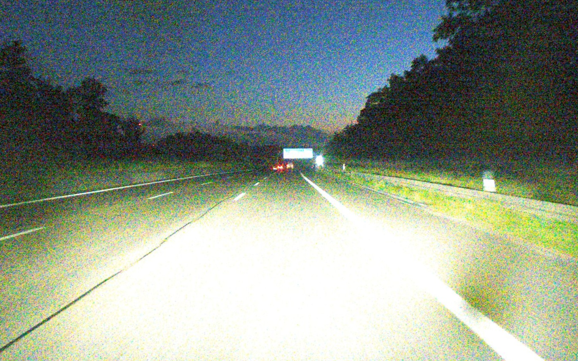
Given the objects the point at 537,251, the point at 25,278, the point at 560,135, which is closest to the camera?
the point at 25,278

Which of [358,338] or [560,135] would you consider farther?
[560,135]

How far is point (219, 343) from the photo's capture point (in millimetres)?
5911

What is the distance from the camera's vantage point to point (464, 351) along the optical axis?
574 cm

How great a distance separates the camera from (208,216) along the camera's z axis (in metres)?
19.3

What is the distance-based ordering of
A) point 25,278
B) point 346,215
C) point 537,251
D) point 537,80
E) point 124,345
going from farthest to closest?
point 537,80 > point 346,215 > point 537,251 > point 25,278 > point 124,345

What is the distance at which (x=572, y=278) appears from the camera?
9310 millimetres

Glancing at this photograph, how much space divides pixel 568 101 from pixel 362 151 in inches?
2090

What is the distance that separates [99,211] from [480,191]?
11282 mm

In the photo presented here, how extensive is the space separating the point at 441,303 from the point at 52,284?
4.89 m

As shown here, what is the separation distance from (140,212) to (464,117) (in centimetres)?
1694

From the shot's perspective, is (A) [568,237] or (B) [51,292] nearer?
(B) [51,292]

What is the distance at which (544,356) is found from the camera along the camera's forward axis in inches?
218

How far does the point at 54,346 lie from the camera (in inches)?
229

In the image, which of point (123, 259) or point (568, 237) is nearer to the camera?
point (123, 259)

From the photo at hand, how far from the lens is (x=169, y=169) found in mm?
61204

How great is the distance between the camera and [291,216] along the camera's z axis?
1927 cm

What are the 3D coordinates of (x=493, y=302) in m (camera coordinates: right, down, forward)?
(2.30, 1.30, 7.71)

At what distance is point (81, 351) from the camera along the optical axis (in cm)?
566

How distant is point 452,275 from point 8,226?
36.9 feet

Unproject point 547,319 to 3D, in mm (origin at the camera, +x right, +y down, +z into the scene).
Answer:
(2586, 1329, 6870)

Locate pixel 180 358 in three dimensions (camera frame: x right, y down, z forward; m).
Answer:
(-0.87, 1.37, 5.59)

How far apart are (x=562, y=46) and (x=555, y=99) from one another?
256 centimetres
